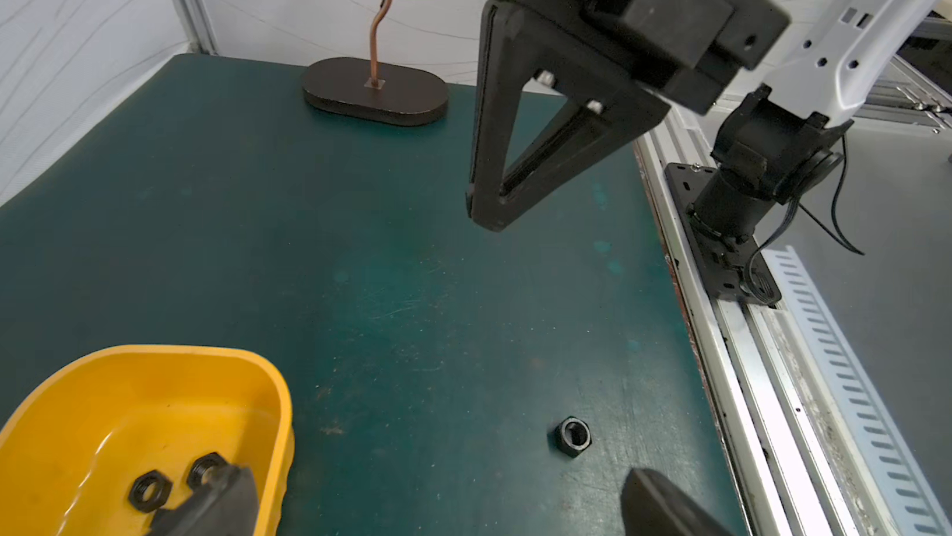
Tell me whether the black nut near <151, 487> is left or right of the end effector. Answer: left
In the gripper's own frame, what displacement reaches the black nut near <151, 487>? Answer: 19.5 centimetres to the left / 15.7 centimetres down / 11.2 centimetres forward
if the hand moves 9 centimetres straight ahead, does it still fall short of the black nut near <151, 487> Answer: yes
